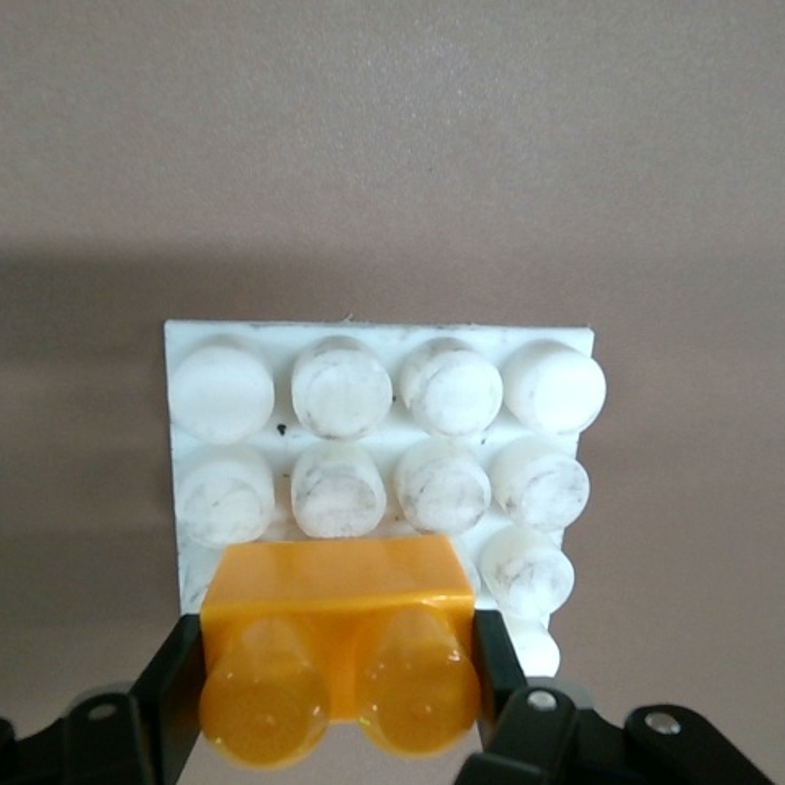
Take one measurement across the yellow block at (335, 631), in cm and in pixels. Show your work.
True span ≈ 4.4 cm
Edge pixels: (331, 539), (340, 721)
Span in pixels = √((340 − 331)² + (721 − 539)²) = 182 px
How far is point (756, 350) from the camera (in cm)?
21.7
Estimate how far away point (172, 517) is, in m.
0.197
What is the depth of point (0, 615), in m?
0.196
